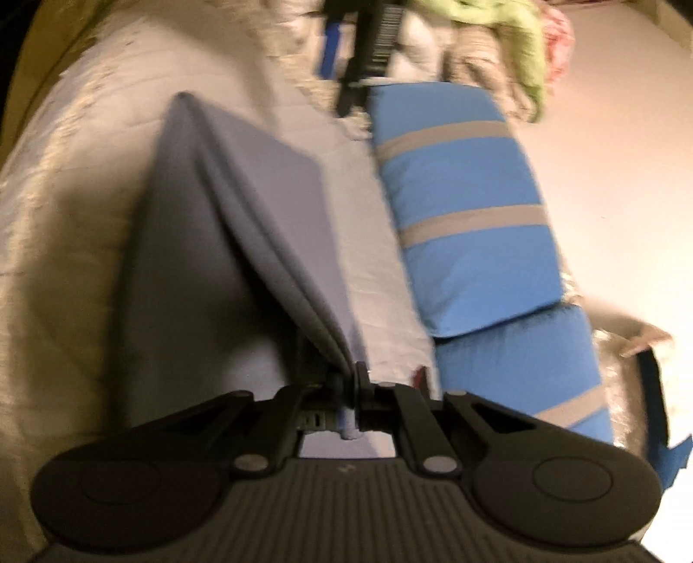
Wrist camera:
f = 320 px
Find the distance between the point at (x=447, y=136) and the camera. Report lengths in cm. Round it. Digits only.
60
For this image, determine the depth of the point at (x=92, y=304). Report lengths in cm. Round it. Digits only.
12
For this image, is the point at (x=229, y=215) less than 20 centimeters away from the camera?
Yes
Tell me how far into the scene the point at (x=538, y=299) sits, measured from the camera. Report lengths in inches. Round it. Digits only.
21
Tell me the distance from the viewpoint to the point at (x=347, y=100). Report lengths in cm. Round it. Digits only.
21
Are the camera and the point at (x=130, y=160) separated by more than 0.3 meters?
No
